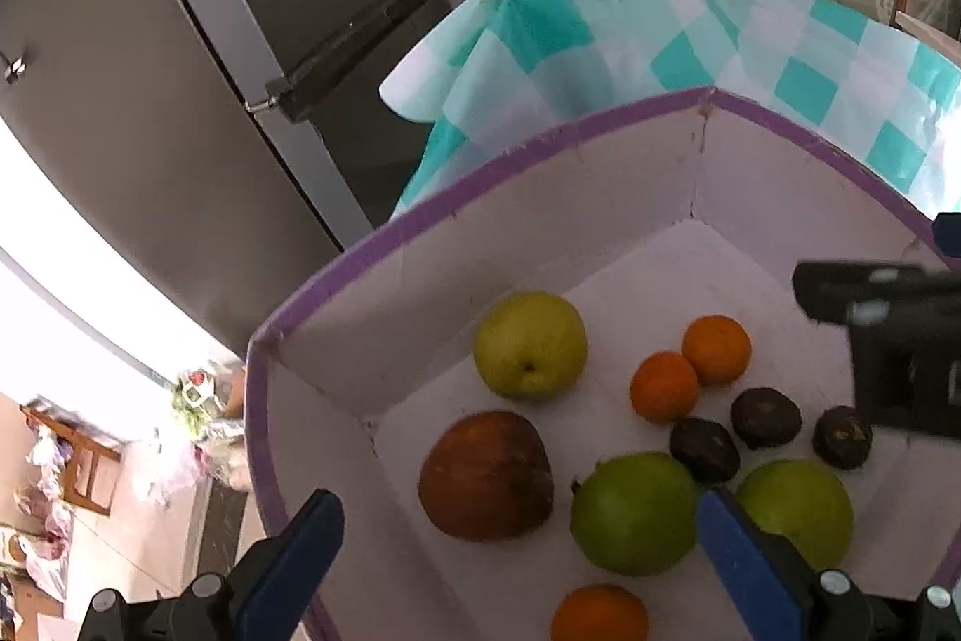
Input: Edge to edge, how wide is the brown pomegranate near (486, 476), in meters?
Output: 0.064m
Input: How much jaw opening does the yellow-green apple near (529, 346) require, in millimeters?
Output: 61mm
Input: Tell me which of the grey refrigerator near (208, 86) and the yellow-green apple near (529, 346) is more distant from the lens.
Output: The grey refrigerator
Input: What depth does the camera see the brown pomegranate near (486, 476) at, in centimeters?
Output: 18.3cm
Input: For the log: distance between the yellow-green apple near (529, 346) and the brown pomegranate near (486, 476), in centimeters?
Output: 7.1cm
